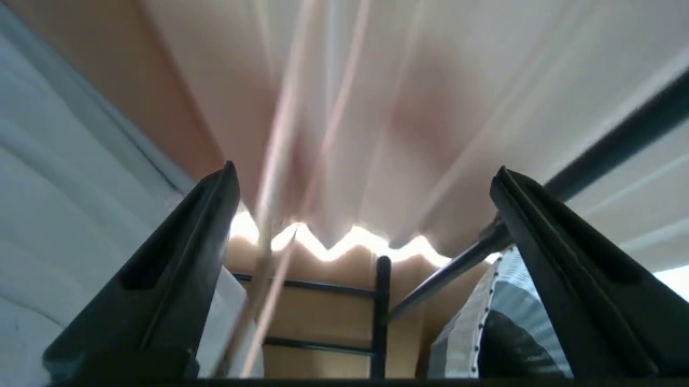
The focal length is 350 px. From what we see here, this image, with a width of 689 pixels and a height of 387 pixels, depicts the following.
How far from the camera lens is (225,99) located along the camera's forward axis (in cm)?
52.8

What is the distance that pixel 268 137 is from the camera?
0.617 meters

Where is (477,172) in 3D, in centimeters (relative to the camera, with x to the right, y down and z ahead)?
(27.8, -5.0, 71.7)

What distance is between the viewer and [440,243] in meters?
1.060

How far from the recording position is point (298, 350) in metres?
0.937

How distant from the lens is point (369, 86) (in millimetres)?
490

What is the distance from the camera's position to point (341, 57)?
44.5 centimetres

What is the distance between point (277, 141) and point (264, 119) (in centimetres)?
6.1

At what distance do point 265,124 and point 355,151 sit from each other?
0.171 m

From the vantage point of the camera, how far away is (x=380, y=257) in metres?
1.041

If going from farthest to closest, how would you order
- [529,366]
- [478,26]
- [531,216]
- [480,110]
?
[529,366] → [480,110] → [478,26] → [531,216]

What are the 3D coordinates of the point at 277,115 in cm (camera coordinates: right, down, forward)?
(-10.6, -13.1, 56.2)

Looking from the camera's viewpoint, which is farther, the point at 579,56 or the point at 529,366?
the point at 529,366

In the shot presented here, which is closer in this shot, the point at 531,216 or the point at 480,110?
the point at 531,216

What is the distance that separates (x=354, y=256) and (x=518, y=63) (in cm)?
71.2

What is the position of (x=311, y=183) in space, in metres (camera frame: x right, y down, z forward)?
(-0.069, -0.029, 0.770)

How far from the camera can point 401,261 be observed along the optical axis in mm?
1045

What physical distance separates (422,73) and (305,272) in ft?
2.286

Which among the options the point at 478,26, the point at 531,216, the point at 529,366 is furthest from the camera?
the point at 529,366

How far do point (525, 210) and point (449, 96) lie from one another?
427 millimetres

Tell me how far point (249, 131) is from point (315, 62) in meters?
0.206

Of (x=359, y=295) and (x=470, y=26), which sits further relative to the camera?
(x=359, y=295)

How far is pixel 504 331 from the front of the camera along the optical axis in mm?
825
